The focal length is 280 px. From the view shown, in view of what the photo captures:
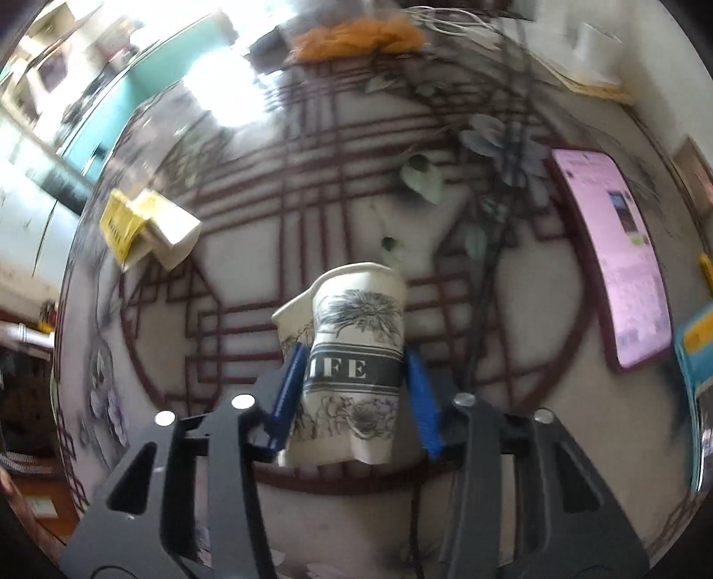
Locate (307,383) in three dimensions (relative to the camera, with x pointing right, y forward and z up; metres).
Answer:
(-0.018, 0.098, -0.039)

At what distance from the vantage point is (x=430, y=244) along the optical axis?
0.153m

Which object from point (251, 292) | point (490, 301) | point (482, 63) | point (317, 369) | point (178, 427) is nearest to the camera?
point (178, 427)

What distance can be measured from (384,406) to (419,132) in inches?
7.38

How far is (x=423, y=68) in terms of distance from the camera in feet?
0.717

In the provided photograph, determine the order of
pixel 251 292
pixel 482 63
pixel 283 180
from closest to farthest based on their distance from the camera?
pixel 251 292
pixel 283 180
pixel 482 63

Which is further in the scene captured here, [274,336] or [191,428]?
[274,336]

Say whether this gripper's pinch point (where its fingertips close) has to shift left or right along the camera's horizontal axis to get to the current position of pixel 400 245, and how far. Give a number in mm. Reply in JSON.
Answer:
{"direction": "right", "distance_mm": 25}

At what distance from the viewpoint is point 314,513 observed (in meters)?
0.112

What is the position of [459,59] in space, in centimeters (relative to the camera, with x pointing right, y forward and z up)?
(11.8, 21.8, 24.8)

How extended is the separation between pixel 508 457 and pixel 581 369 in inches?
2.54

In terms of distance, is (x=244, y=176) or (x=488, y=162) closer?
(x=488, y=162)

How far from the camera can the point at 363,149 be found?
0.187m

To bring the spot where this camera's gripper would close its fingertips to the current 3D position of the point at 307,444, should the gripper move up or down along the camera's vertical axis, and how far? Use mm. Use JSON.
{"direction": "down", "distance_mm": 26}

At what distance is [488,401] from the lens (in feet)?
0.388

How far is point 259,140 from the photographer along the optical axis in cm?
21.6

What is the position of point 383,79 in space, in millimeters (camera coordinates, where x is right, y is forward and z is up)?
(28, 219, 198)

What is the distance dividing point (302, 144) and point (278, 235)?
8.6cm

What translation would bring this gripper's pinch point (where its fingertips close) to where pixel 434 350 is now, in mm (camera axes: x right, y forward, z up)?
(40, 4, 0)

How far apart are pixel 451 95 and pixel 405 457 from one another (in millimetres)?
276

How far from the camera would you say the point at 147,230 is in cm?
15.1

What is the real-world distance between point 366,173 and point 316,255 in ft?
0.220

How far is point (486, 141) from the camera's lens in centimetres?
17.1

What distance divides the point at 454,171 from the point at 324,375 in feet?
0.495

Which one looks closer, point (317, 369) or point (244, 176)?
point (317, 369)

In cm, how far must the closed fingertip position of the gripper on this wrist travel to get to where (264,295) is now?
7.0

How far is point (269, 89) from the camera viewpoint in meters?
0.252
